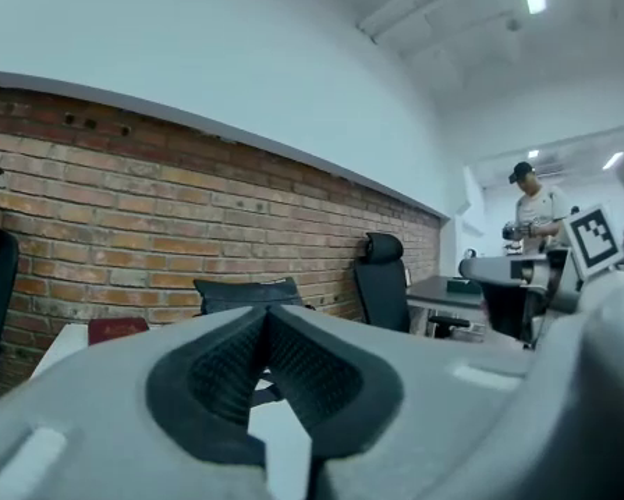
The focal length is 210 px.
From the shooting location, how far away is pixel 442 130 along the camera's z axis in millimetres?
2432

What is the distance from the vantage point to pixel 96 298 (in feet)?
1.405

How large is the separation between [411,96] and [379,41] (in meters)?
0.630

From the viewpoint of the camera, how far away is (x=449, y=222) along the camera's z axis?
8.010 feet

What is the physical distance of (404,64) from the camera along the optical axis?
1688 mm

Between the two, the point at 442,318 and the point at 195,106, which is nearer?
the point at 195,106

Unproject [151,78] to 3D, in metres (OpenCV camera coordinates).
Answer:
(-0.433, -0.466, 0.348)

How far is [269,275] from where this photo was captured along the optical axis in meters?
0.847

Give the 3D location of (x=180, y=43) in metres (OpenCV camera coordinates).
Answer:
(-0.389, -0.638, 0.373)

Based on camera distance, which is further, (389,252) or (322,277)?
(389,252)

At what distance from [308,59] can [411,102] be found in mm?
1417

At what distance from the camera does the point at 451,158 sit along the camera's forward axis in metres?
2.427

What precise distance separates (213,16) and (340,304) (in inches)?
57.14

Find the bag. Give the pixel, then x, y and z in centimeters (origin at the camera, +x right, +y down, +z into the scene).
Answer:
(245, 295), at (-16.1, 11.9, 51.2)

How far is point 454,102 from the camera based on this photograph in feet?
7.433

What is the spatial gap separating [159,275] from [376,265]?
3.473 ft

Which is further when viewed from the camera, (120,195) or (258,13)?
(258,13)

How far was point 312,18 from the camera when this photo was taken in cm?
76.9
